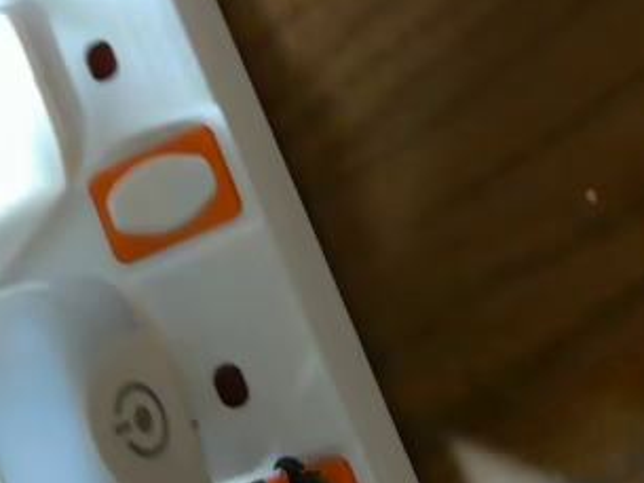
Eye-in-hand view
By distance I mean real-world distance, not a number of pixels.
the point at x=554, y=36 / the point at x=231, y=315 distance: 6 cm.
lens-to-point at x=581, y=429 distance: 11 cm.
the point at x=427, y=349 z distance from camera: 11 cm.
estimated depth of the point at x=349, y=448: 10 cm.
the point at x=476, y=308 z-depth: 11 cm.
